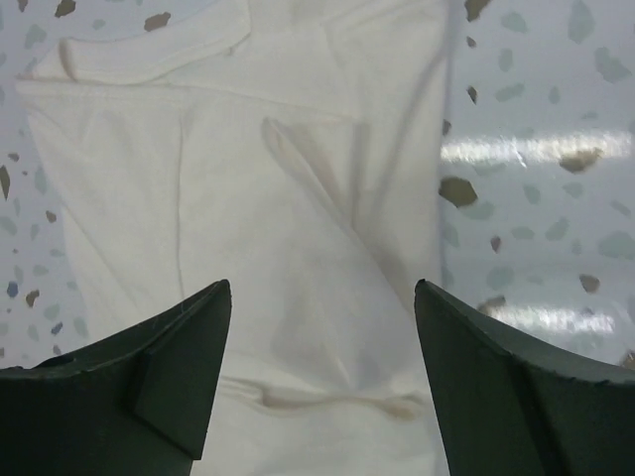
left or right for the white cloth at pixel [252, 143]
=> left
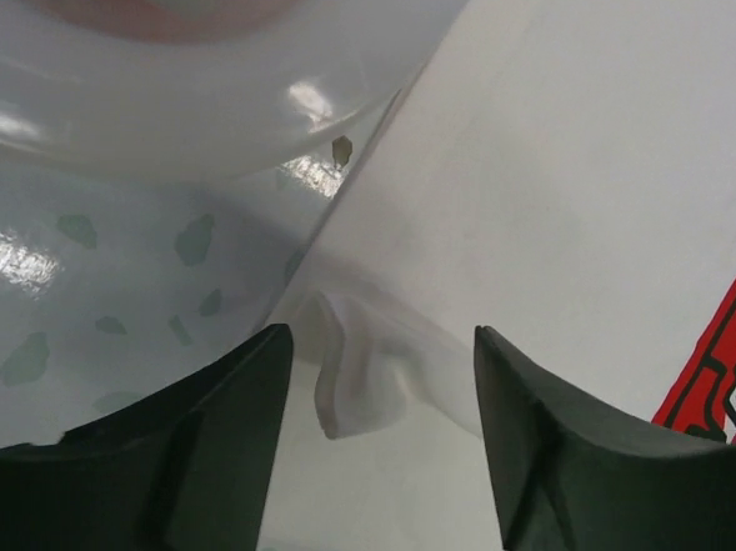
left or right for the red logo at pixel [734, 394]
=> right
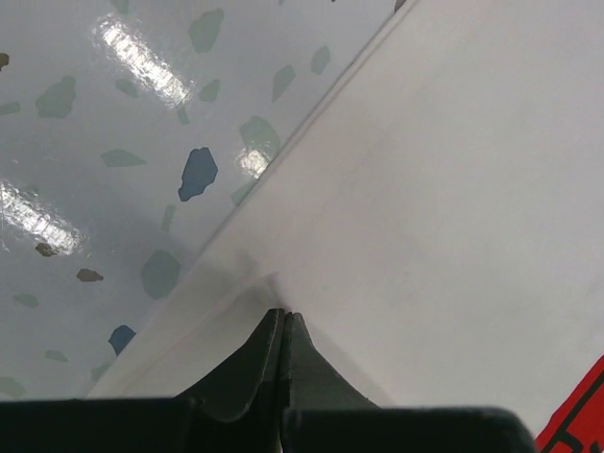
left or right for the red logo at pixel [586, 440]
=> right
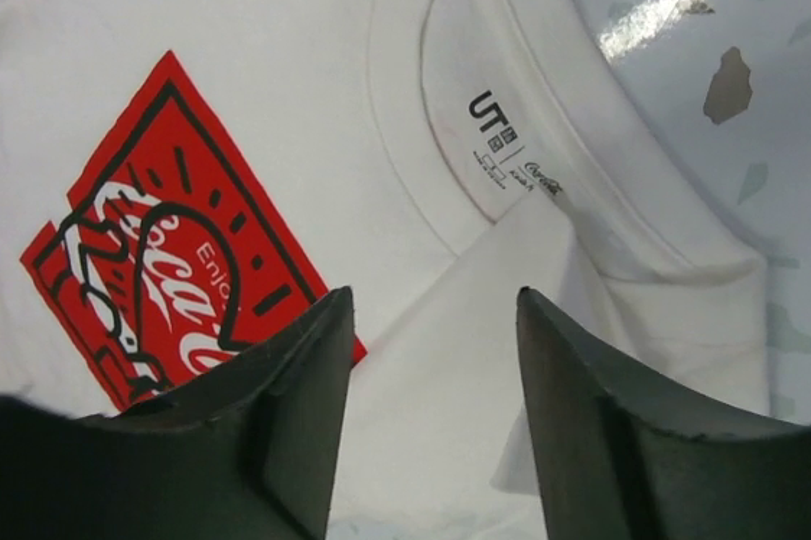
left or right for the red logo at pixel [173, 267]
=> left
